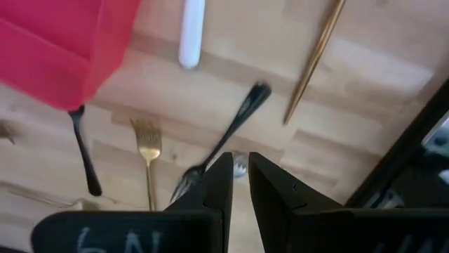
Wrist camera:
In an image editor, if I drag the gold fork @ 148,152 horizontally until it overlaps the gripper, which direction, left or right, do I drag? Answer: Right
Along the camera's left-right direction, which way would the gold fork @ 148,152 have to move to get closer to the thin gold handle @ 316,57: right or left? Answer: Right
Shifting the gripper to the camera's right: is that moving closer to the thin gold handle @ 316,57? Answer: Yes
